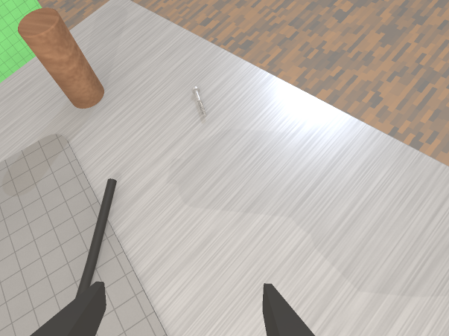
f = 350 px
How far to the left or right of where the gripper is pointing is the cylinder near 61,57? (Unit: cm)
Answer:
Approximately 8.9cm to the left.
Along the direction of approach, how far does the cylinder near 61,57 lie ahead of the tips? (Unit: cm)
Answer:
It's 13.2cm.
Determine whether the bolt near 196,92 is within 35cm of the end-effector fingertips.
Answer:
yep
